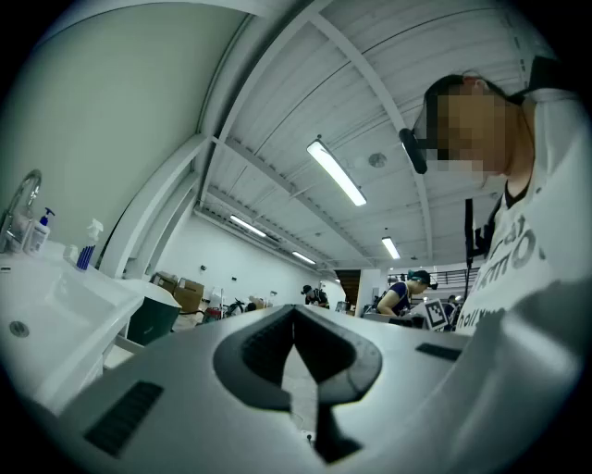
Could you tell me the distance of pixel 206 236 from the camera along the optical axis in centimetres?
349.6

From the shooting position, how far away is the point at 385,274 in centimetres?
379.0

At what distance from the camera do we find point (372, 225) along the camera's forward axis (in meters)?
3.05

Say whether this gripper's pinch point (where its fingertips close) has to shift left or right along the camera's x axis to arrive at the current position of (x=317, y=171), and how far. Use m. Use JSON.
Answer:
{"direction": "right", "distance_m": 0.354}

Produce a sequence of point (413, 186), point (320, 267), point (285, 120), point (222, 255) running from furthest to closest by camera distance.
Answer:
point (320, 267), point (222, 255), point (413, 186), point (285, 120)

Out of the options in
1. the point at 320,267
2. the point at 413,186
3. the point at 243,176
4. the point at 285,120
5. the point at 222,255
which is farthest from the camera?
the point at 320,267

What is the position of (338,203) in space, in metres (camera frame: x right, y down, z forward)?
(0.851, -0.688, 2.718)

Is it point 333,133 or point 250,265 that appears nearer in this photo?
point 333,133

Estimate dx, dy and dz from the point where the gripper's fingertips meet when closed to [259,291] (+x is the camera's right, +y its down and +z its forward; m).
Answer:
(-1.128, 1.607, 3.956)

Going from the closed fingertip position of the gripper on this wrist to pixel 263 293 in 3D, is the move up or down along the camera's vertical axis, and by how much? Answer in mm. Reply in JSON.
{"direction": "down", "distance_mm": 1704}

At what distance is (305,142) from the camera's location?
1753 millimetres

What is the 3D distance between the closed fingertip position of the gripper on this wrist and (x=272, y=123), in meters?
2.16

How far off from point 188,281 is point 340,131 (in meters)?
3.69

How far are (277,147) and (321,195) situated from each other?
3.962ft

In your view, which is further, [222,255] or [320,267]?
[320,267]

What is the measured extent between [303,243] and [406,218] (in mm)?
2892

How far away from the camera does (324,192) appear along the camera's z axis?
8.371 feet

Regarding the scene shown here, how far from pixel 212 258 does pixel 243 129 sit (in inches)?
127.63

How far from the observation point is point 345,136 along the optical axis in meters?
1.54

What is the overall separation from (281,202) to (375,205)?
193.4 centimetres

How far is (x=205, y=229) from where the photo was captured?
3.50 meters

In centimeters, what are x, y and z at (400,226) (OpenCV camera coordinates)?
(243.7, -25.2, 280.1)

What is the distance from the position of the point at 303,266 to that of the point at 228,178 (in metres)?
3.39

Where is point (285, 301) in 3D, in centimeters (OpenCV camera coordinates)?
(-34.5, 209.3, 431.1)

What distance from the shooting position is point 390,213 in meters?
2.58

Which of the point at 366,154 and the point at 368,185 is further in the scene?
the point at 368,185

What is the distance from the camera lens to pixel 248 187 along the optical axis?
279.0 centimetres
